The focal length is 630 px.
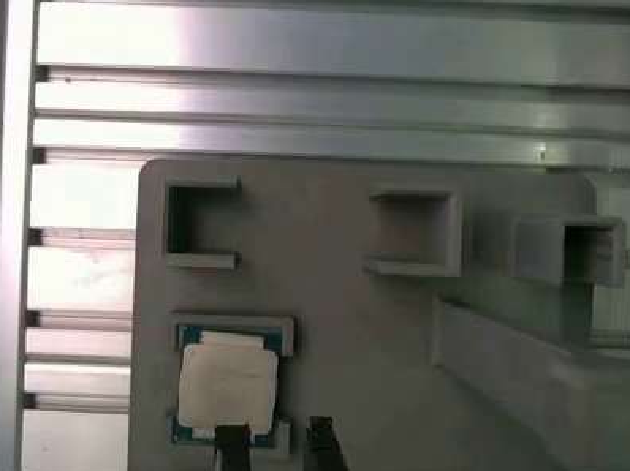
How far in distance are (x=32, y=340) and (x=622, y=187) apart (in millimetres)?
298

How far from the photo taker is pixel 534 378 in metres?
0.198

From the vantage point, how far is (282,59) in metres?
0.303

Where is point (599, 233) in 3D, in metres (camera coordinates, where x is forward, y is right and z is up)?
(0.285, 0.121, 0.001)

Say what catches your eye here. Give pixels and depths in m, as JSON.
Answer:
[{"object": "cpu", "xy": [228, 388], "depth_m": 0.282}]

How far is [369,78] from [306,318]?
0.394 ft

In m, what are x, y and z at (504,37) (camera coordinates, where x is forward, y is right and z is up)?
(0.315, 0.092, 0.097)

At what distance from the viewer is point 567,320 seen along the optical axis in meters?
0.317

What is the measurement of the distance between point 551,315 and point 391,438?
9.6 cm

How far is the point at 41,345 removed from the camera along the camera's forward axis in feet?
0.967

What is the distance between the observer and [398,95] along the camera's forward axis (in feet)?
1.020

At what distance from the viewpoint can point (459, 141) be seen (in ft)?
1.032

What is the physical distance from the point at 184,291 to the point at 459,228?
12.7 cm

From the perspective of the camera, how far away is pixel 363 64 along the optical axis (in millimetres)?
308

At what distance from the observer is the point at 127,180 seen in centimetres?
29.7

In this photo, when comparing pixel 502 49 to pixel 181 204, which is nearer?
pixel 181 204
